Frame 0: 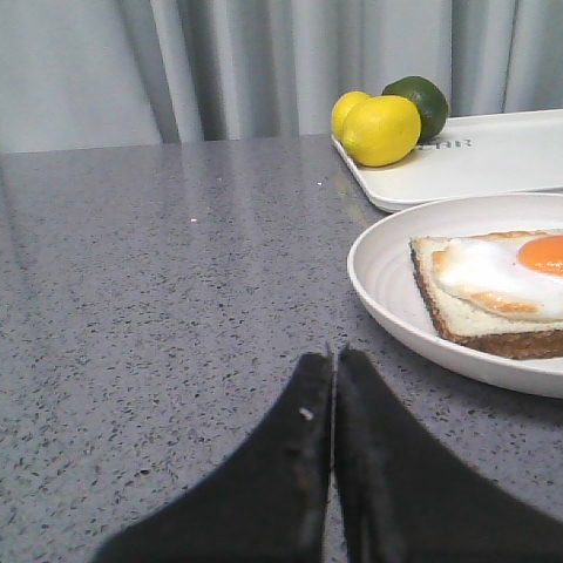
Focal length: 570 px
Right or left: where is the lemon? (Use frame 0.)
Right

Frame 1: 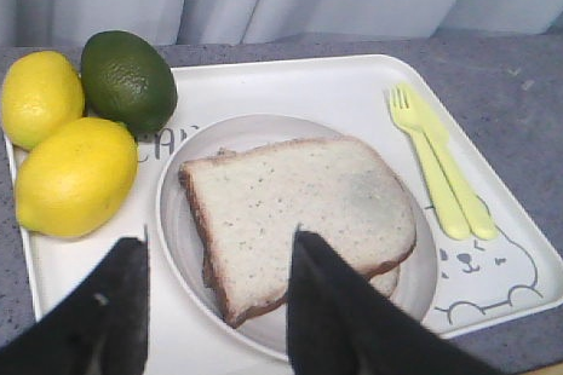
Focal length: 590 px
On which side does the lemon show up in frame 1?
Left

